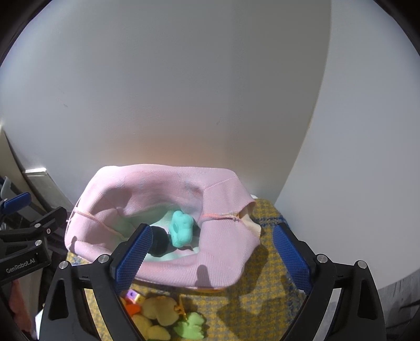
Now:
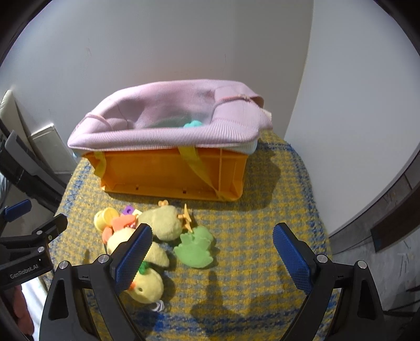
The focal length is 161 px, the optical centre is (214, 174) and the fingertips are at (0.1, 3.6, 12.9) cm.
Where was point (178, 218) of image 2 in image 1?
[174, 309]
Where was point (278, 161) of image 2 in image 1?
[267, 241]
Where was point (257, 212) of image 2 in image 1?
[242, 297]
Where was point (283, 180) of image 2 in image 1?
[270, 263]
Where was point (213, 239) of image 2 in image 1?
[204, 320]
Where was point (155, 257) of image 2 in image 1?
[158, 333]
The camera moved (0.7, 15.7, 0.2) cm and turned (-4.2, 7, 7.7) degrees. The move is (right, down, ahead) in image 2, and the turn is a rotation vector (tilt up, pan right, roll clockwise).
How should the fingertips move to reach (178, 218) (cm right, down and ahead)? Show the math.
In image 1: (174, 309)
Lens distortion: too large to triangulate
Depth by eye ≈ 22.1 cm
Right of the camera ≈ -5.1 cm
Down from the camera ≈ 6.3 cm
Offset = (right, down, depth) − fingertips = (-5.1, 6.3, 22.1) − (0.1, 3.6, 12.9) = (-5.2, 2.7, 9.2) cm
Would the fingertips close on that exact spot? no
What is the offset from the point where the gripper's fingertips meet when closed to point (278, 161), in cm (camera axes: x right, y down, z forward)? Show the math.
In image 1: (267, 241)
Lens distortion: too large to triangulate
Depth by eye ≈ 31.8 cm
Right of the camera ≈ 13.4 cm
Down from the camera ≈ -2.8 cm
Offset = (right, down, depth) − fingertips = (13.4, -2.8, 31.8) − (0.1, 3.6, 12.9) = (13.3, -6.4, 18.9) cm
Would the fingertips close on that exact spot? no
